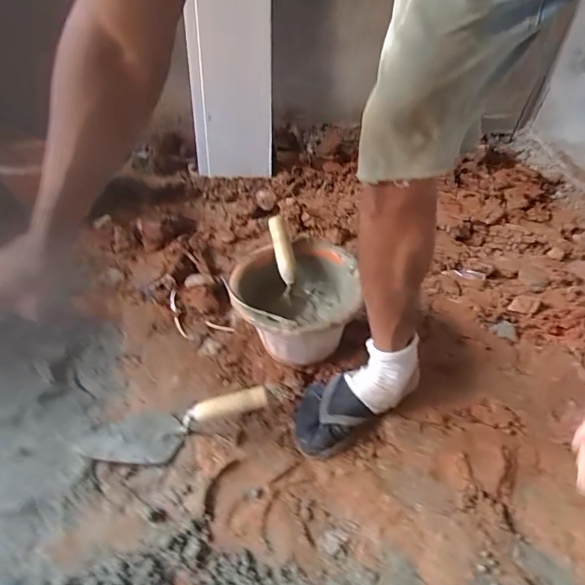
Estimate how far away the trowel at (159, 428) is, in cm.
68.2
